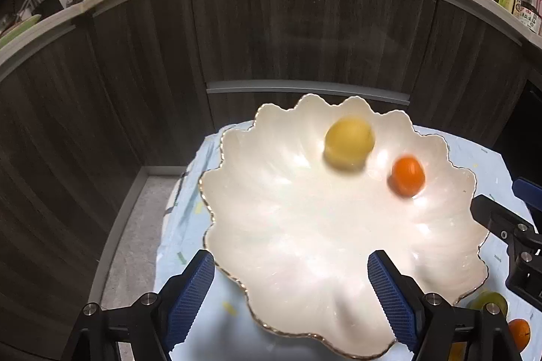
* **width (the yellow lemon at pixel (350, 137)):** 6 centimeters
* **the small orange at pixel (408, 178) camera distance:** 23 centimeters
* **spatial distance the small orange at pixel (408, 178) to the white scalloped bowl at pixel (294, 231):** 14 centimeters
